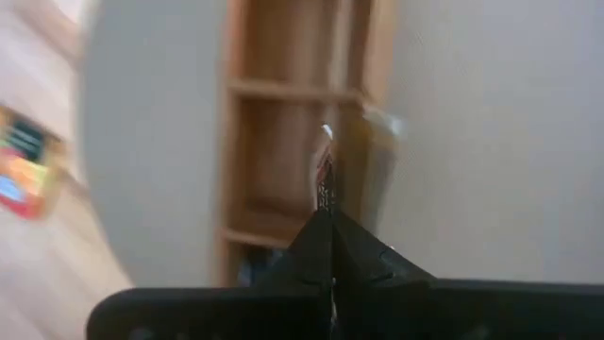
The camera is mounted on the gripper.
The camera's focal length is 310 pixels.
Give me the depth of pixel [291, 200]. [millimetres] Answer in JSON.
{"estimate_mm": 193}

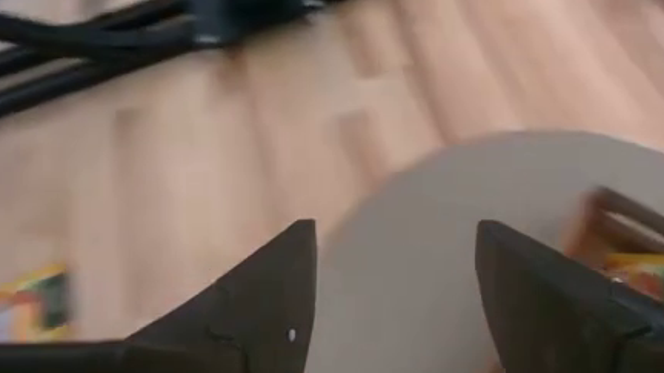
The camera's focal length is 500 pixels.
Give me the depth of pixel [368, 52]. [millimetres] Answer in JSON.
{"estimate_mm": 456}

